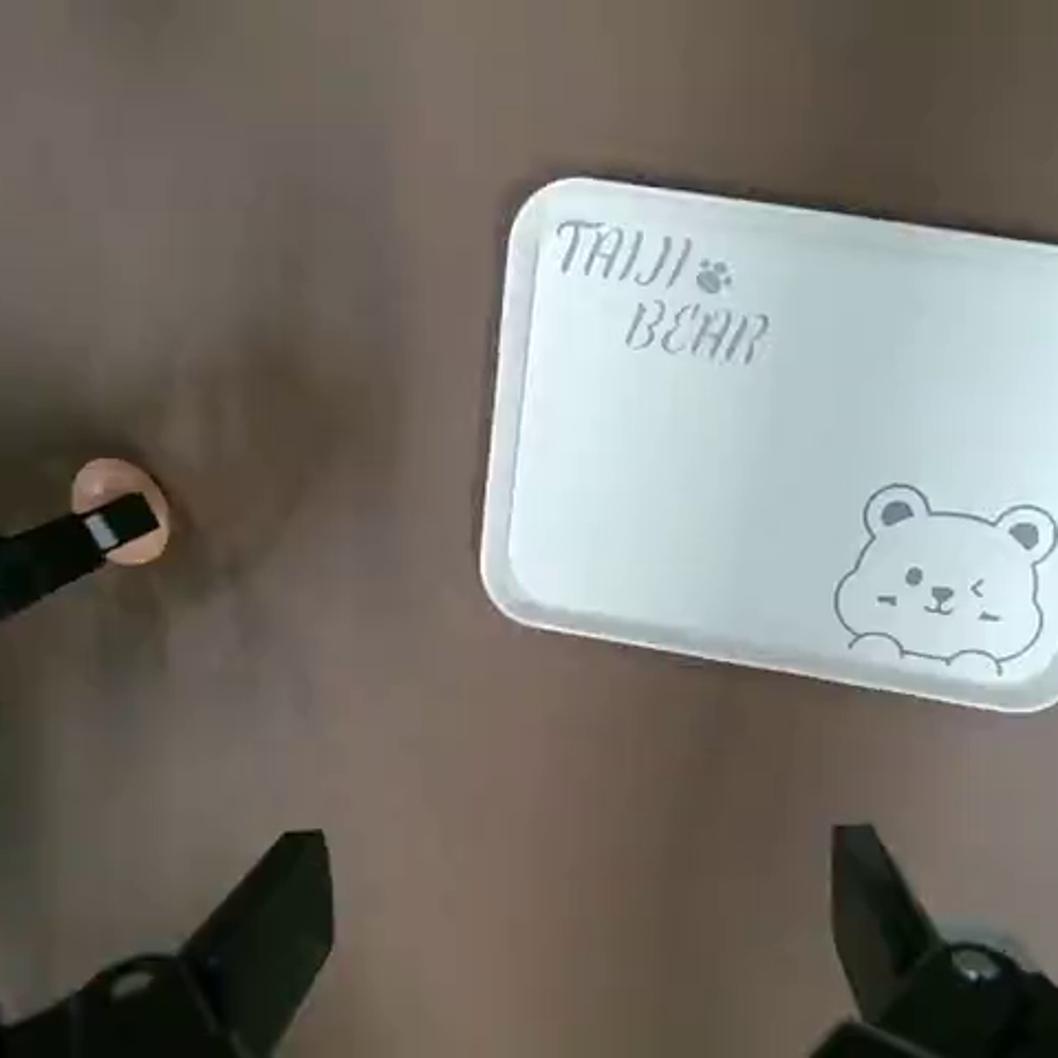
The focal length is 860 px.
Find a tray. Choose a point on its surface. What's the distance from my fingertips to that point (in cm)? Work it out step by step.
Where the fingertips would meet: at (588, 832), depth ≈ 15.6 cm
Tray: at (825, 446), depth ≈ 41.3 cm
Forward = object depth - fingertip depth = 41.3 - 15.6 = 25.7 cm
Right of the fingertips ≈ 10.0 cm
Down from the fingertips ≈ -9.7 cm
Straight-line distance = sqrt(forward^2 + right^2 + down^2) = sqrt(25.7^2 + 10.0^2 + (-9.7)^2) = 29.2 cm
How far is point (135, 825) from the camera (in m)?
0.539
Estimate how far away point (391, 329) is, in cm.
42.9
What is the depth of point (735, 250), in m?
0.393
